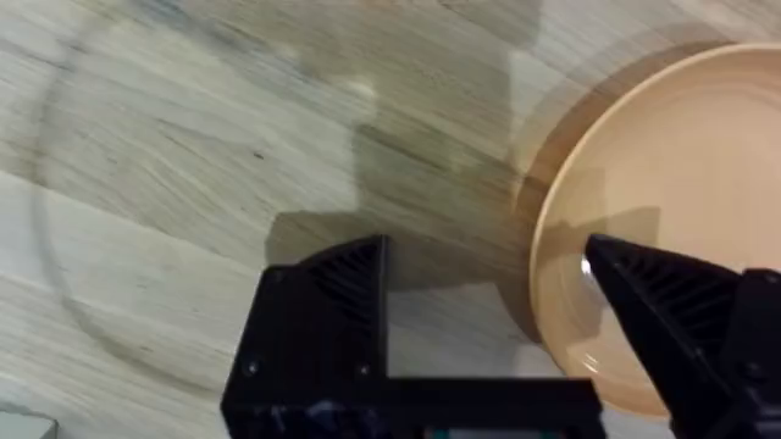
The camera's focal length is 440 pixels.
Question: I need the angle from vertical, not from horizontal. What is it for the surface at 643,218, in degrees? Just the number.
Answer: 85

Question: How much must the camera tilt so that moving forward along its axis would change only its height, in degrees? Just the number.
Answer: 13

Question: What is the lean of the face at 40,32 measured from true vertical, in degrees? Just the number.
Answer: 90

